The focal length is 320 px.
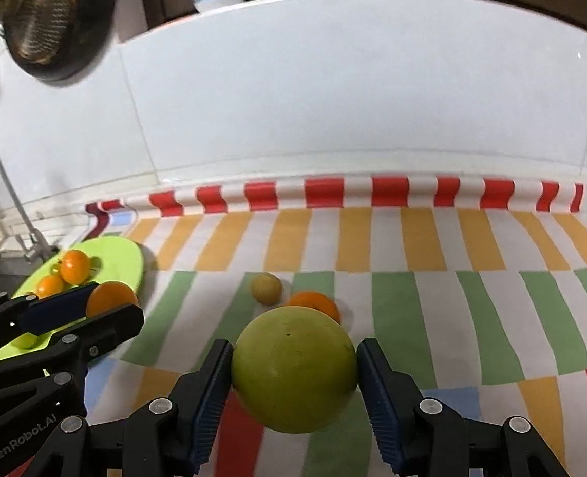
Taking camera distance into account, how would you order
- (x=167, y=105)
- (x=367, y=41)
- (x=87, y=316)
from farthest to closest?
(x=167, y=105), (x=367, y=41), (x=87, y=316)

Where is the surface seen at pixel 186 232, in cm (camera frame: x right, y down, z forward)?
(-13.2, -0.8, 37.4)

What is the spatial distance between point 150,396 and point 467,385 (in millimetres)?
226

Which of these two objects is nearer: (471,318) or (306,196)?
(471,318)

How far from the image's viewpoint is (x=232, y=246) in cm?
33.6

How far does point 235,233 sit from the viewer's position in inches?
14.03

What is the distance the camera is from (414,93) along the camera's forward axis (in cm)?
29.8

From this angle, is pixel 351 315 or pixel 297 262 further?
pixel 297 262

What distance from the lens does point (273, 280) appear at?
25.4 cm

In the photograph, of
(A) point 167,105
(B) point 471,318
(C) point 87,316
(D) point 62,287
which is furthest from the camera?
(A) point 167,105

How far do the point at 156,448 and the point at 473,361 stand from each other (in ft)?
0.689

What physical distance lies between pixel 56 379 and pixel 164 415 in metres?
0.052

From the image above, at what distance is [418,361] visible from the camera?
196mm

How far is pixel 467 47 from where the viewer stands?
0.253 meters

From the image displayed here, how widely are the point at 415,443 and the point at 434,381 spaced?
0.145 metres

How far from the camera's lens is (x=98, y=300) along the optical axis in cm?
14.8

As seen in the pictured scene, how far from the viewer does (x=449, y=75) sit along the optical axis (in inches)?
10.91

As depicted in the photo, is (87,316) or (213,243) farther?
(213,243)

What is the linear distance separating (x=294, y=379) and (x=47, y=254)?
1.688ft

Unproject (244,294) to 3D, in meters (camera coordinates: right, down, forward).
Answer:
(-0.044, 0.049, 0.275)

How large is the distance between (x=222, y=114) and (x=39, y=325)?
0.971 ft

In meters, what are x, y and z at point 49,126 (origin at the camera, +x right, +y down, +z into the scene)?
(-0.387, -0.187, 0.370)

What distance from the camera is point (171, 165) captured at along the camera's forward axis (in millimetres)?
396
